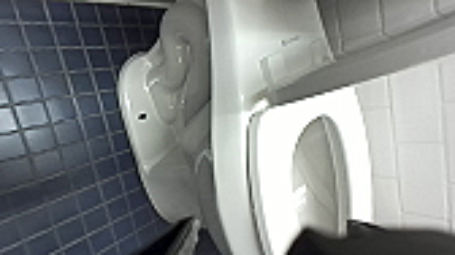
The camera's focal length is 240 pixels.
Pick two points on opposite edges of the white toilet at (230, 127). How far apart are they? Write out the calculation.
True size ≈ 52.7 cm
Edges: (137, 154), (353, 92)
Size in pixels = sqrt((353 - 137)^2 + (154 - 92)^2) = 225 px
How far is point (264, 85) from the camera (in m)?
0.316
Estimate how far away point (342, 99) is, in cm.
43.7
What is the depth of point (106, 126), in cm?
60.0
